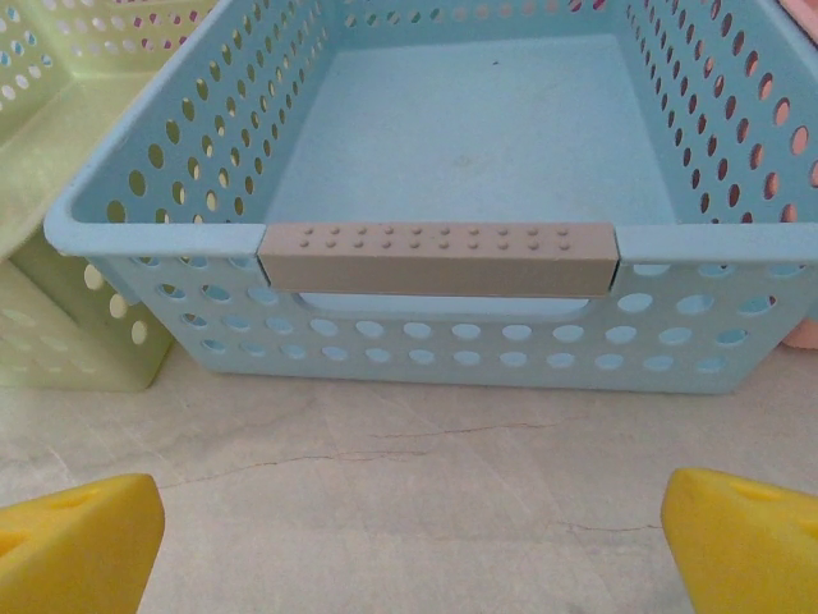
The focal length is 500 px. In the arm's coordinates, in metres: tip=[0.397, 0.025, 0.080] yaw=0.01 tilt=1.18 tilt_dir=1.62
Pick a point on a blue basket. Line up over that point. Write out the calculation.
Blue basket: pixel (436, 257)
Spot straight below the gripper: (433, 584)
Gap right in the image ≈ 0.008 m
Gap up in the image ≈ 0.051 m
Image right, in the arm's axes = (cos(yaw), sin(yaw)) = (cos(0.01), sin(0.01)) = (1.000, 0.010)
Image up, in the arm's axes = (-sin(yaw), cos(yaw)) = (-0.010, 1.000)
Move = gap right × image right + gap up × image up = 0.008 × (1.000, 0.010) + 0.051 × (-0.010, 1.000) = (0.007, 0.051) m
Target = tip + move = (0.397, 0.025) + (0.007, 0.051) = (0.404, 0.076) m
Distance to move = √(0.007² + 0.051²) = 0.051 m
Lined up to begin with (within 0.02 m)? 0.051 ≥ 0.02, so no
